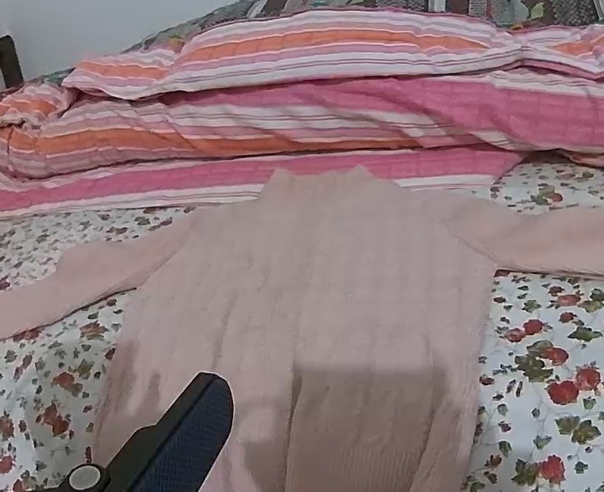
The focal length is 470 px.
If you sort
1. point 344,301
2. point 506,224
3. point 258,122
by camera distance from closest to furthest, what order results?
point 344,301, point 506,224, point 258,122

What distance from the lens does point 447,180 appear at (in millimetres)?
591

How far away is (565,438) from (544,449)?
0.057 feet

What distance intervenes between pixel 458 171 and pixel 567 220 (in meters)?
0.20

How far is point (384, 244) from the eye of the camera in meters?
0.49

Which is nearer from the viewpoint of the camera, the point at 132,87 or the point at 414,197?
the point at 414,197

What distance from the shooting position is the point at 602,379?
27.7 cm

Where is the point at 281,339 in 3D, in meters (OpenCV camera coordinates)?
(-0.019, 0.078, 0.397)

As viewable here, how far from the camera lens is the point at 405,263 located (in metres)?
0.45

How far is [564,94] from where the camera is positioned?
1.722ft

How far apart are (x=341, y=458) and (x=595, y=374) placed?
19.2 centimetres

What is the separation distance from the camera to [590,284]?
36.9cm

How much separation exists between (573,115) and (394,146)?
0.26 metres

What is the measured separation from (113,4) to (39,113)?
346mm

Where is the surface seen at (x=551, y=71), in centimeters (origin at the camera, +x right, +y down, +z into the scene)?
(32.8, -24.5, 54.6)

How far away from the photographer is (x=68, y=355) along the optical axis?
1.439ft

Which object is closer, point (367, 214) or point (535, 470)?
point (535, 470)

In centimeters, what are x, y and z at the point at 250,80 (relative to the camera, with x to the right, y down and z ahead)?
(-8.5, -23.7, 65.7)

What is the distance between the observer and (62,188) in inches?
32.10

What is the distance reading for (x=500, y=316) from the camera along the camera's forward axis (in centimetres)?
36.8

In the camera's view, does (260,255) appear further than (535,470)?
Yes

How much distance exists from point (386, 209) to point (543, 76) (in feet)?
0.94

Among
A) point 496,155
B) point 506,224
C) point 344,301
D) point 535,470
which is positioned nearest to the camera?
point 535,470
